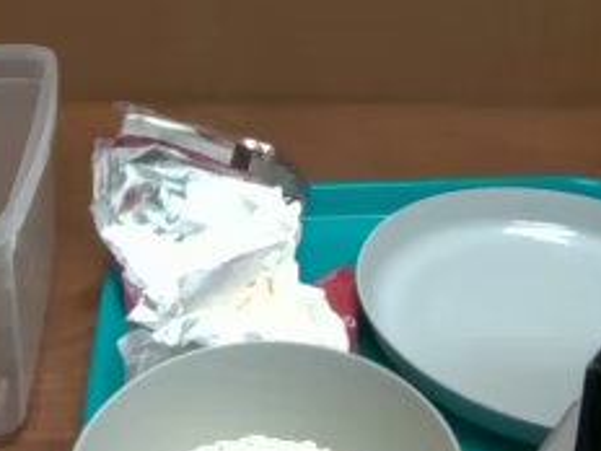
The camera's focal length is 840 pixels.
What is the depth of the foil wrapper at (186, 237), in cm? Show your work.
Actual span ~ 8.7 cm
Edges: (111, 253), (301, 214)
Apparent span = sqrt((301 - 111)**2 + (253 - 214)**2) = 194 px
Distance = focal length * actual span / apparent span = 840 * 8.7 / 194 = 37.7 cm
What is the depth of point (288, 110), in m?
0.611
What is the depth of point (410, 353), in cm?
37.1
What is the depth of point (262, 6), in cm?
59.2
